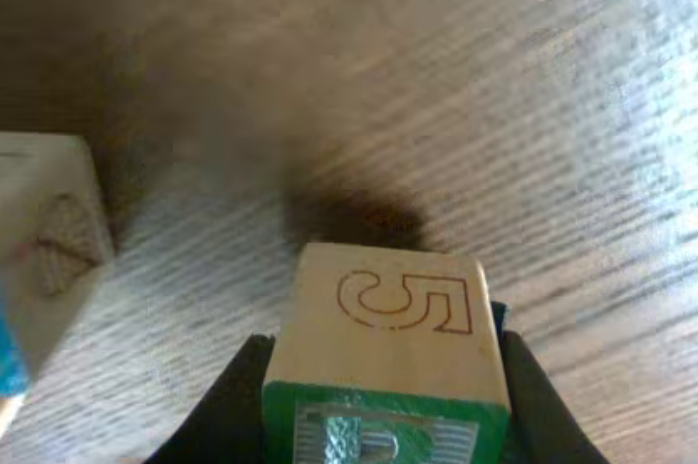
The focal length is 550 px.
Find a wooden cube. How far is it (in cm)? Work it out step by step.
Position in the image: (385, 384)
Opposite edges: (272, 356), (499, 356)
Span in the image = 499 − 272 = 227 px
Real span ≈ 3.1 cm
Depth = focal length × real span ÷ span in the image = 550 × 3.1 ÷ 227 = 7.5 cm
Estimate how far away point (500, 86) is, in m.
0.089
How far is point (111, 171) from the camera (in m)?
0.098
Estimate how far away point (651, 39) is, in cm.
8.5
